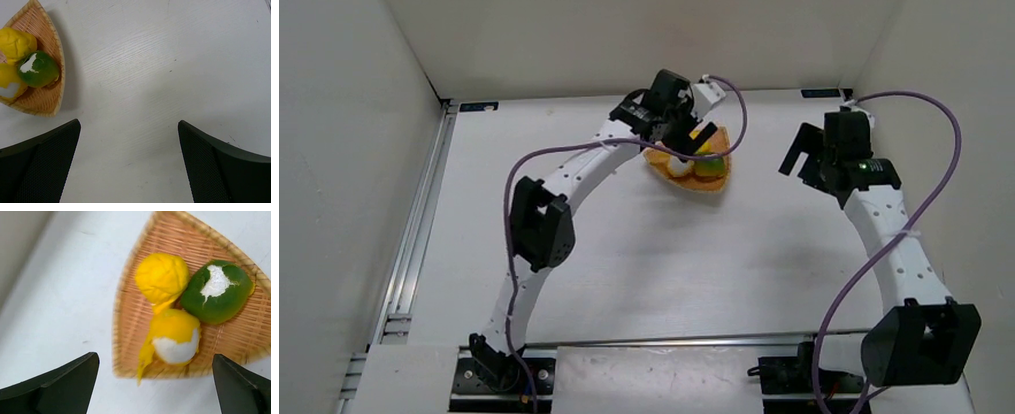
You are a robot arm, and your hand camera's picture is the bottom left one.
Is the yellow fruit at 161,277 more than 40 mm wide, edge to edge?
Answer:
Yes.
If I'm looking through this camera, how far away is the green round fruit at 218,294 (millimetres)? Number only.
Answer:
207
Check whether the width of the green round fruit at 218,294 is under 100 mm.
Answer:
Yes.
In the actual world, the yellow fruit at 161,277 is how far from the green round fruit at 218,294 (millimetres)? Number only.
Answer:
63
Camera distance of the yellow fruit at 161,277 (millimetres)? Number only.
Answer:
223
